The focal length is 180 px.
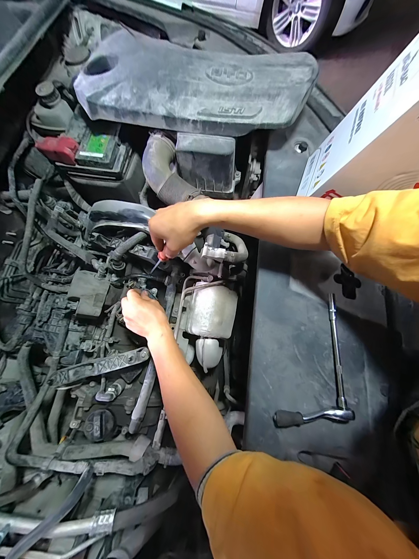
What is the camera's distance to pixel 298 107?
386mm

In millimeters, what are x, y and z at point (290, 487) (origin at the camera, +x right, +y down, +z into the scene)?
(74, 192, 166)

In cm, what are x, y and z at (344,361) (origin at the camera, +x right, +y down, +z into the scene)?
(24.9, 15.0, 33.1)

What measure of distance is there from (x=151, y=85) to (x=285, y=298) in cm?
54.7

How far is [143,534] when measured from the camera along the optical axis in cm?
34.5

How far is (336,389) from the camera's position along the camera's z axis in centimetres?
31.5

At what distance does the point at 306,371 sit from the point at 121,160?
650mm

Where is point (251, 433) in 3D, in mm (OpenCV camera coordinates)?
(69, 253, 296)

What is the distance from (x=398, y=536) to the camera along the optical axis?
132 millimetres

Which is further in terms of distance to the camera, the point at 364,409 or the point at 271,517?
the point at 364,409

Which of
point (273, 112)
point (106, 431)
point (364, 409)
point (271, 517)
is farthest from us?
point (273, 112)

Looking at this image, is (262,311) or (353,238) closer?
(353,238)

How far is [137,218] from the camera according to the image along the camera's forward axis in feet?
1.423

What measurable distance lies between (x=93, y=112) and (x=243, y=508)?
696mm

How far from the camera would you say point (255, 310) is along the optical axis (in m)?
0.354

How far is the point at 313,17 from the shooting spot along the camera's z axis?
147.7 centimetres

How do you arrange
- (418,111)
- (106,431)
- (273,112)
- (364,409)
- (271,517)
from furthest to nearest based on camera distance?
(273,112)
(106,431)
(364,409)
(418,111)
(271,517)

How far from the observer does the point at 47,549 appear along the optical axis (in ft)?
0.989

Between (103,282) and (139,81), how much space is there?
0.462m

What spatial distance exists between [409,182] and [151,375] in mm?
562

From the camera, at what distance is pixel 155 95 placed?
40.2cm

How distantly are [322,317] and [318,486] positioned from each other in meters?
0.245

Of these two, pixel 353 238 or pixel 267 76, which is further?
pixel 267 76
